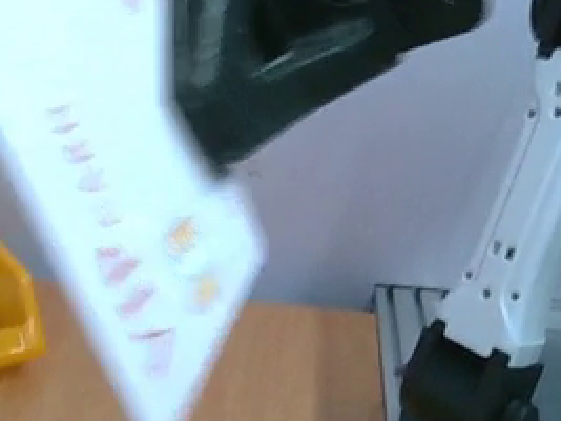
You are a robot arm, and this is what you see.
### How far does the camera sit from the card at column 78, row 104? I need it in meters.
0.090

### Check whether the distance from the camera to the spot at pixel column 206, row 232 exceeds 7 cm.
Yep.

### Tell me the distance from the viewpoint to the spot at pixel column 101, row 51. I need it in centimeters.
9.8

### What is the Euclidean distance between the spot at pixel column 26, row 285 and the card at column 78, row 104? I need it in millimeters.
639

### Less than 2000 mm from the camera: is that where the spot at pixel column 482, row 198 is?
Yep.

